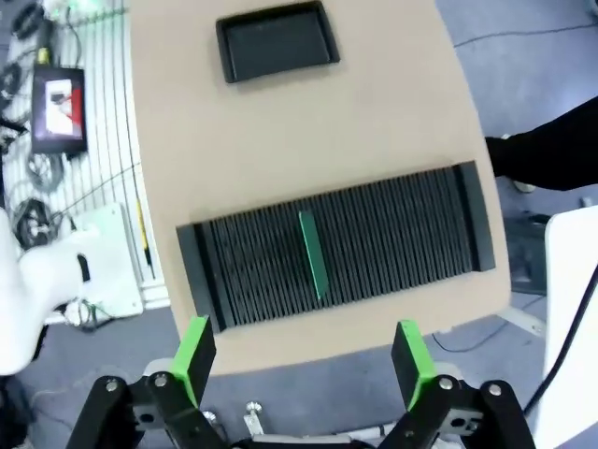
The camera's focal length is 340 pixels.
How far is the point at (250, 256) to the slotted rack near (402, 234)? Roughly 23.8cm.
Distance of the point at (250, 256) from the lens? Roughly 51.2cm.
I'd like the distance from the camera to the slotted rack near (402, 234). Roughly 50.4cm.
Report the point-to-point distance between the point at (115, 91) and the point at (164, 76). Roughly 24.6cm.
